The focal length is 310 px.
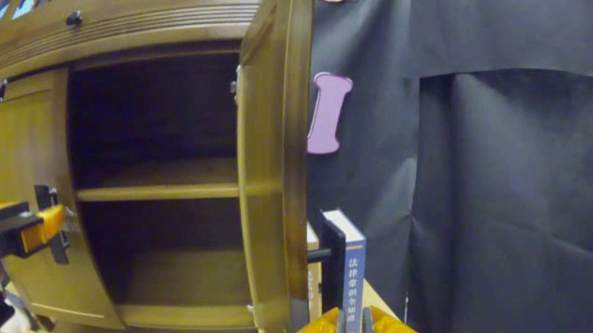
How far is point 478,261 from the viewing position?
645 mm

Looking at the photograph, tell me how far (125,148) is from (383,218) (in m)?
0.926

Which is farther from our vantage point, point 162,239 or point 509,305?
point 162,239

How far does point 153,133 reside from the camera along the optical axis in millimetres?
667

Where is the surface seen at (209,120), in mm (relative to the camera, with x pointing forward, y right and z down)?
(680, -205, -122)

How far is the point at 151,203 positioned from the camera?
0.709 meters

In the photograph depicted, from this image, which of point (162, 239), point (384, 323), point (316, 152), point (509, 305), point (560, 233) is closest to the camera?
point (384, 323)

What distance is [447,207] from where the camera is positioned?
844 mm

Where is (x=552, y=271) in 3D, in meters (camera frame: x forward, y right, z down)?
(0.428, 0.531, 0.243)

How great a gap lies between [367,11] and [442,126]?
0.538m

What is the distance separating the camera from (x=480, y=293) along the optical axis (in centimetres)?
62.6

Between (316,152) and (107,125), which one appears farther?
(316,152)

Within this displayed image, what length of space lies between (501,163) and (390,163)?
0.502 meters

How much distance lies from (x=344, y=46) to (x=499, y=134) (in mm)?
599

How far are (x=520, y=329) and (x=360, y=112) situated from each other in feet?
2.967

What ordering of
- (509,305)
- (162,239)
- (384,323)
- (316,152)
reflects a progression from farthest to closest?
1. (316,152)
2. (162,239)
3. (509,305)
4. (384,323)

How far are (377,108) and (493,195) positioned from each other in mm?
546

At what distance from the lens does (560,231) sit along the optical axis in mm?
421

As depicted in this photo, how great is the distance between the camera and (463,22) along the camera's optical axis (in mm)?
649

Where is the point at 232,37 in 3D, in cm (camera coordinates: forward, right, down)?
(34.8, -8.6, -18.7)

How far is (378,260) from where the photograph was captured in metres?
1.131

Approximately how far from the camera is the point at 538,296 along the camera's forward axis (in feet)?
1.469

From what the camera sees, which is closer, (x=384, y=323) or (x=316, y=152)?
(x=384, y=323)
